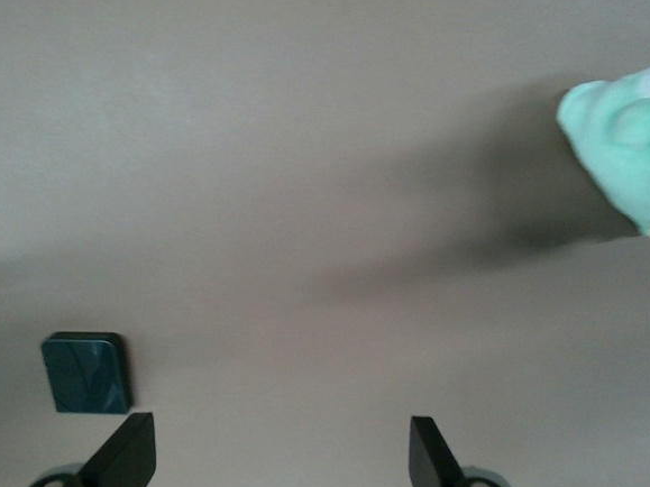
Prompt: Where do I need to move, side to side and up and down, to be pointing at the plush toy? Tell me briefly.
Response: 7.5 in right and 5.3 in up should do it.

